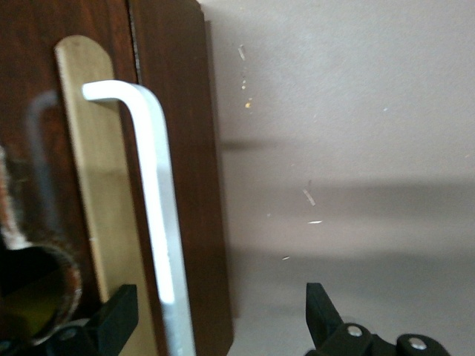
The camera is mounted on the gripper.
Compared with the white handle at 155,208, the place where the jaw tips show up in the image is lower.
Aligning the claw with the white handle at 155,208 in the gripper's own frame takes 2.6 centimeters to the left and 5.4 centimeters up.
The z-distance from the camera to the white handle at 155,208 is 12.5 centimeters.
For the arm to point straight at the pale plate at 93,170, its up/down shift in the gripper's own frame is 7.0 centimeters up.
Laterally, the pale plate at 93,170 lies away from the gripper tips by 5.3 centimeters to the left.
